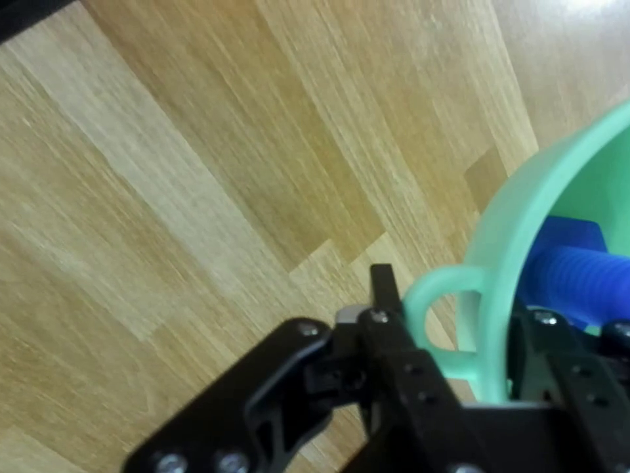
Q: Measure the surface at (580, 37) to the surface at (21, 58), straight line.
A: My estimate is 10.9 inches.
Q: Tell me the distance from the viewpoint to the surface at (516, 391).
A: It's about 5.1 inches away.
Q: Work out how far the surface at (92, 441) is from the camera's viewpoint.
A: Somewhere near 8.8 inches.
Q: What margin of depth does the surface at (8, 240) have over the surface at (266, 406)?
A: My estimate is 3.6 inches.
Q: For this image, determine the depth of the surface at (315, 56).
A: The surface at (315, 56) sits about 8.3 inches away.
